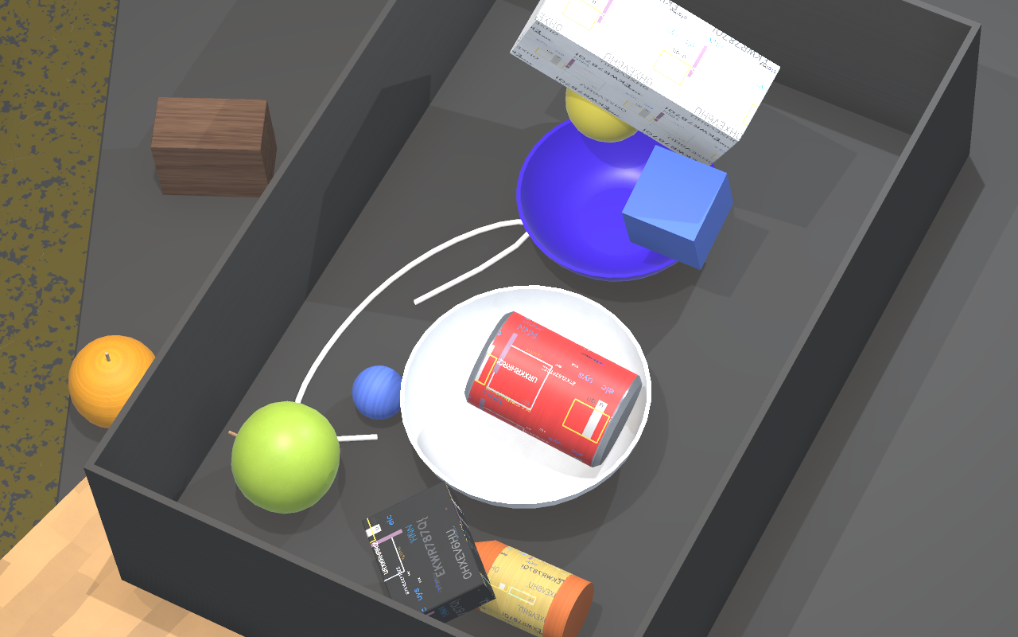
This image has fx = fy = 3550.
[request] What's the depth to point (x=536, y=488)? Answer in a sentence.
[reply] Point (x=536, y=488) sits about 2.58m away.
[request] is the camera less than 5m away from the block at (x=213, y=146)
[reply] yes
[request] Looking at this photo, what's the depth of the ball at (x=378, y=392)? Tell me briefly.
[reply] Around 2.59m.
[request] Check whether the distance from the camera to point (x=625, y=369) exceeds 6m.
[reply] no
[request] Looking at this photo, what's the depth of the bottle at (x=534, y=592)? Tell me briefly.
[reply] Roughly 2.49m from the viewpoint.
